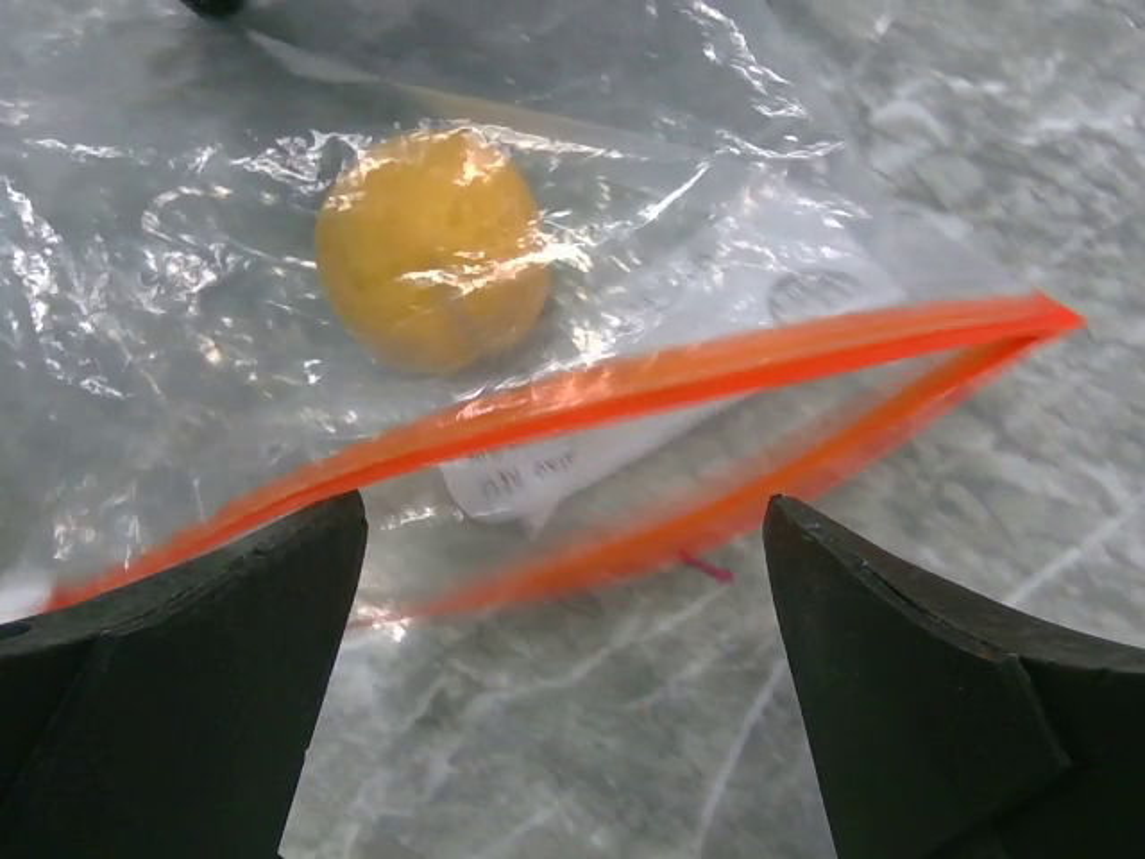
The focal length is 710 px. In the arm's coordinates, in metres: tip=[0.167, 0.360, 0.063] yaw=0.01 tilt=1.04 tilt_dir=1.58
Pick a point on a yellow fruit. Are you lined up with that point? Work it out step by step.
Yellow fruit: pixel (432, 249)
Where the gripper would land, going straight down: (569, 521)
Gap right in the image ≈ -0.033 m
Gap up in the image ≈ 0.065 m
Image right, in the arm's axes = (cos(yaw), sin(yaw)) = (cos(0.01), sin(0.01)) = (1.000, 0.010)
Image up, in the arm's axes = (-sin(yaw), cos(yaw)) = (-0.010, 1.000)
Move = gap right × image right + gap up × image up = -0.033 × (1.000, 0.010) + 0.065 × (-0.010, 1.000) = (-0.034, 0.065) m
Goal = tip + move = (0.167, 0.360) + (-0.034, 0.065) = (0.133, 0.425) m
Length of the move = √((-0.034)² + 0.065²) = 0.073 m
Lined up (within 0.02 m)? 0.073 ≥ 0.02, so no
